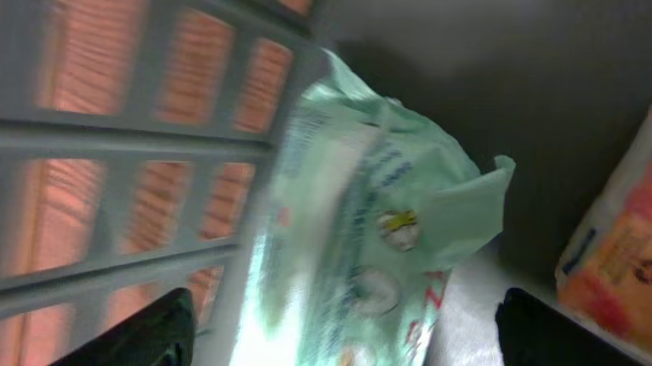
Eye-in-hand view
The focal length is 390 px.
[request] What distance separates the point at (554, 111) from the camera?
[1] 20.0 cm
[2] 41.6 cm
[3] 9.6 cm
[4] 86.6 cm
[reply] [3]
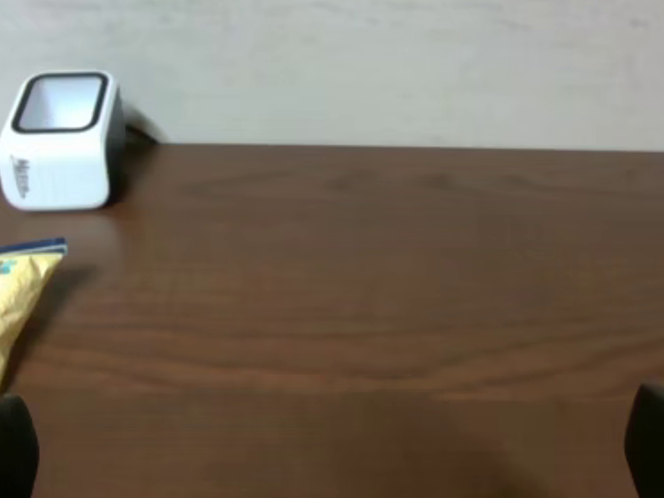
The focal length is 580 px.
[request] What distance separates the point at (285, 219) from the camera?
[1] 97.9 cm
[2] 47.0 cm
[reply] [2]
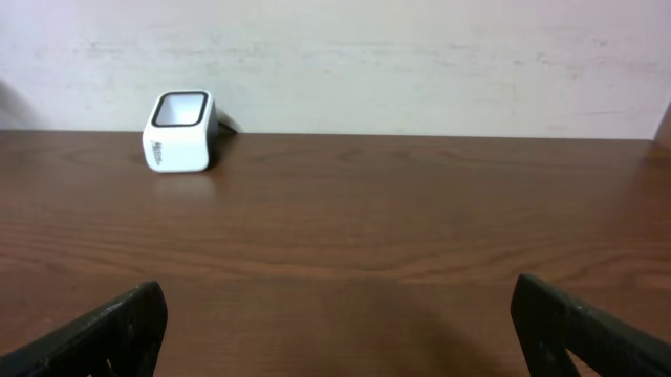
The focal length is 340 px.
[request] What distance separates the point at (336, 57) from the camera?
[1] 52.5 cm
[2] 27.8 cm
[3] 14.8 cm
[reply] [1]
